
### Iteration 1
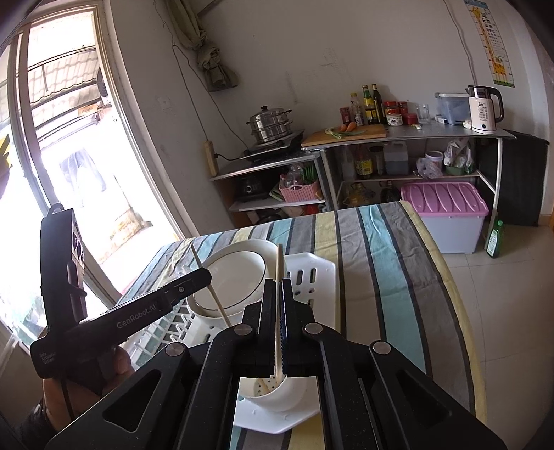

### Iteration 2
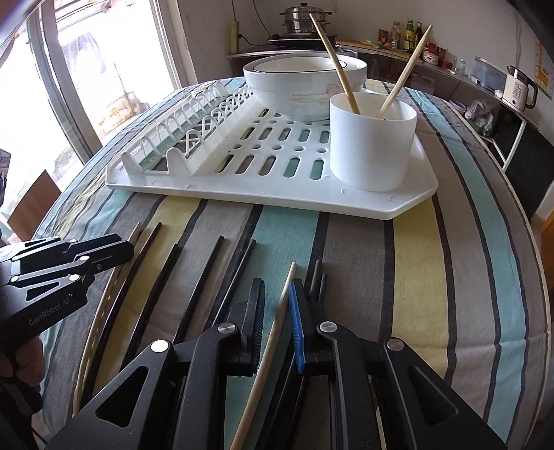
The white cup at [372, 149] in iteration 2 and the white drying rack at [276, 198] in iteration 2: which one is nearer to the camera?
It's the white cup.

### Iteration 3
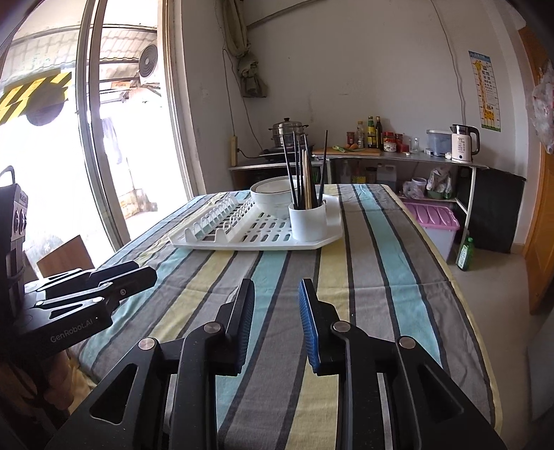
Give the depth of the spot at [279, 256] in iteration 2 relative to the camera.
Roughly 0.14 metres from the viewpoint.
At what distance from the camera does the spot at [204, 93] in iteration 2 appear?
That's 0.31 metres.
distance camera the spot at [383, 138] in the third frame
About 1.43 metres from the camera.
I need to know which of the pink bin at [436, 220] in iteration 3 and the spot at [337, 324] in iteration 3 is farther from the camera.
I'd go with the pink bin at [436, 220] in iteration 3.
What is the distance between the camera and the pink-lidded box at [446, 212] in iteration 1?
Close to 0.87 metres.
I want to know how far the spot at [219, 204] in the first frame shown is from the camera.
Approximately 1.44 metres.
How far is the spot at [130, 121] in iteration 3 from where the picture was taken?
2.39 metres or so.
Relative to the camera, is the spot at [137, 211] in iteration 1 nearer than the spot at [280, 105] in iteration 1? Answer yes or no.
No
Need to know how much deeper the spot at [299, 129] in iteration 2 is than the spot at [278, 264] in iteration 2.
Around 0.10 metres, I think.
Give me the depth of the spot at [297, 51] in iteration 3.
It's roughly 1.41 metres from the lens.
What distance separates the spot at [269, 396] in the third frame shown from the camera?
About 0.16 metres from the camera.
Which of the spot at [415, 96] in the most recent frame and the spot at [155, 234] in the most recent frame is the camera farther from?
That's the spot at [415, 96] in the most recent frame.
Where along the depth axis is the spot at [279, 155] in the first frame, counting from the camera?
1.17 metres from the camera.
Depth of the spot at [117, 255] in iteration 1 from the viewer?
Estimated at 2.84 metres.
